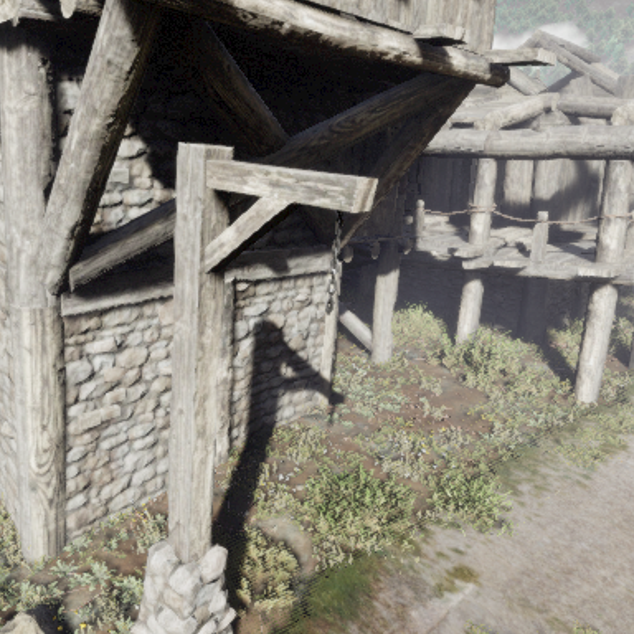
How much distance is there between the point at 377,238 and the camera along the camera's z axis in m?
9.92

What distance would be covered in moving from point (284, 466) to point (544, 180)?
9.03m

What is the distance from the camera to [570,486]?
25.9ft

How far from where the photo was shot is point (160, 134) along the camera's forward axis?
19.5 feet

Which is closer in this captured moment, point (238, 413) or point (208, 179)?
point (208, 179)

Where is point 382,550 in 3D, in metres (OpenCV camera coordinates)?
(0.71, 2.74, 6.51)

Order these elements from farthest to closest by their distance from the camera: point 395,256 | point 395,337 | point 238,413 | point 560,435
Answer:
point 395,337 > point 395,256 > point 560,435 > point 238,413

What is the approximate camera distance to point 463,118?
38.5 feet

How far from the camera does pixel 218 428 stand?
301 inches

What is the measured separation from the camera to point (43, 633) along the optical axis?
16.1 feet

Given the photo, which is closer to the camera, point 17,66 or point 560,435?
point 17,66

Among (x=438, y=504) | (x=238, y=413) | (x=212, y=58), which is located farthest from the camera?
(x=238, y=413)

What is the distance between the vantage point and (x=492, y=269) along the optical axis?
11377 millimetres

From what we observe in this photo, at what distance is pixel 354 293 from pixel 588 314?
22.0 feet

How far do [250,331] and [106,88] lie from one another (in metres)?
4.53

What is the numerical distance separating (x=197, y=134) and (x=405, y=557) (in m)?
5.59

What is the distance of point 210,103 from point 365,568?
5.26m

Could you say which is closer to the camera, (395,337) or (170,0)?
(170,0)

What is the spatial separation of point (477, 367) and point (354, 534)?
5496 mm

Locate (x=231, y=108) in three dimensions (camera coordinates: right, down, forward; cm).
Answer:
(-82, -198, 485)

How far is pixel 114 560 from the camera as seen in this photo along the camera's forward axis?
6.15 m

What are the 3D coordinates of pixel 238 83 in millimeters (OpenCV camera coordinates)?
(-736, -2148, 4703)

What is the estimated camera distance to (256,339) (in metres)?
7.92
